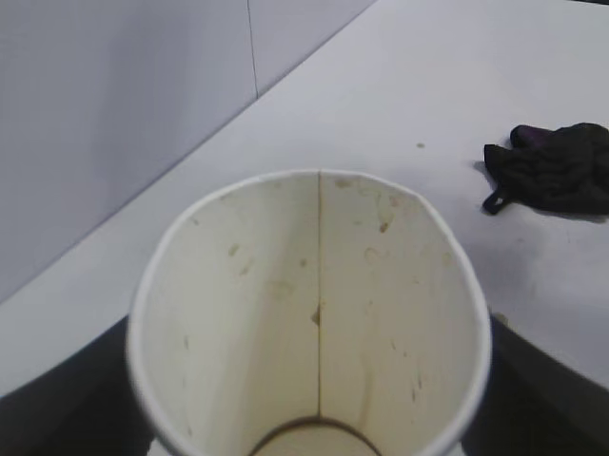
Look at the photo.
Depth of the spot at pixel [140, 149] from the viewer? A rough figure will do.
408 millimetres
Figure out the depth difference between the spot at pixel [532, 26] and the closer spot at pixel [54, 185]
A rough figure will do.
274 millimetres
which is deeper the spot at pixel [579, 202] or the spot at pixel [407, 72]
the spot at pixel [407, 72]
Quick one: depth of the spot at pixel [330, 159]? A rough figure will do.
454 millimetres
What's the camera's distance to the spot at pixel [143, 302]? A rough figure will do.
100 millimetres
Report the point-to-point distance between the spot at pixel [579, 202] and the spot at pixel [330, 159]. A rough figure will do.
207 millimetres
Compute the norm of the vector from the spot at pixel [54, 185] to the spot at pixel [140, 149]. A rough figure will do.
76 millimetres
